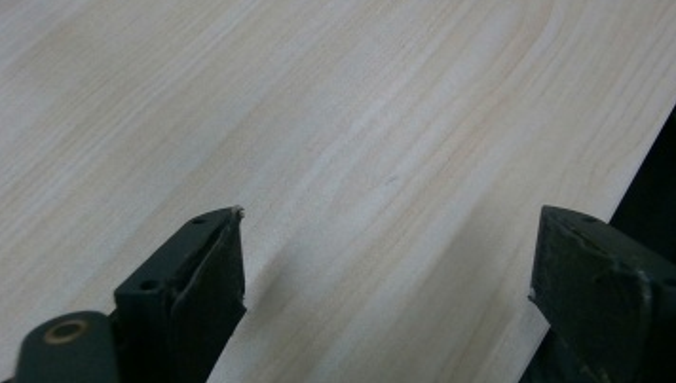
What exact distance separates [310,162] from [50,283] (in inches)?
3.17

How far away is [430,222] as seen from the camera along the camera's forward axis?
4.63 inches

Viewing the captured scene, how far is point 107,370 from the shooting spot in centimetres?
5.4

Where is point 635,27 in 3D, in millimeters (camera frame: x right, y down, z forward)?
(105, -58, 141)

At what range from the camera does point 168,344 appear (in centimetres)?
6.4

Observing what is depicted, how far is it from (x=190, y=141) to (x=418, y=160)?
2.82 inches

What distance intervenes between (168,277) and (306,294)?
0.168 feet

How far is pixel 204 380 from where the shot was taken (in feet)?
0.244

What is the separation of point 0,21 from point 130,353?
156mm

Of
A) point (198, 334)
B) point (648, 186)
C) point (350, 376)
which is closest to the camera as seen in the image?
point (198, 334)

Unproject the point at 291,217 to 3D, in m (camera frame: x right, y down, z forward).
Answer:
(-0.013, 0.008, 0.121)

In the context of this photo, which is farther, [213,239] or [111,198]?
[111,198]

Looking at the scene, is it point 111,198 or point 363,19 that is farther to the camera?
point 363,19

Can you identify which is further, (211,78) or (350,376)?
(211,78)

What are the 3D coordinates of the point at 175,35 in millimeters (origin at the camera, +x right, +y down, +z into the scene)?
(-58, -56, 150)

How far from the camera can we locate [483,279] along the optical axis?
0.111m

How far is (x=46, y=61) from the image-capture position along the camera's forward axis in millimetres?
148

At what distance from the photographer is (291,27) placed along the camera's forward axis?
0.148m

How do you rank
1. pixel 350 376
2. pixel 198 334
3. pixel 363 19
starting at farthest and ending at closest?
pixel 363 19 > pixel 350 376 > pixel 198 334

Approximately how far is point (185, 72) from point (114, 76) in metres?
0.024

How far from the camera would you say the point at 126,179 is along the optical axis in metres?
0.129

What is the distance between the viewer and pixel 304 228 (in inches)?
4.70

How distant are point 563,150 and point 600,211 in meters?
0.021
